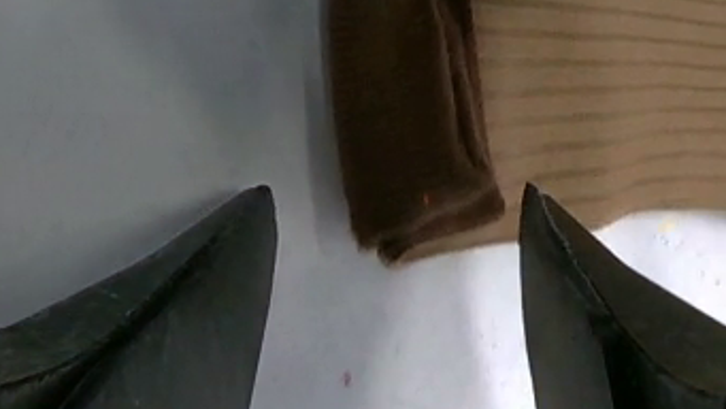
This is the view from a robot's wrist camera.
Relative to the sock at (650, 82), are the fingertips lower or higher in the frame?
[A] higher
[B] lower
[B] lower
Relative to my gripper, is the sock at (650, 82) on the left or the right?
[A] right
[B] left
[A] right
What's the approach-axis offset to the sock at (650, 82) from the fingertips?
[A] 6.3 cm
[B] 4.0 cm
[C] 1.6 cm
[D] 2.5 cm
[A] 6.3 cm
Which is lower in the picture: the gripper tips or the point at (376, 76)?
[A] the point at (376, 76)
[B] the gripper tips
[B] the gripper tips
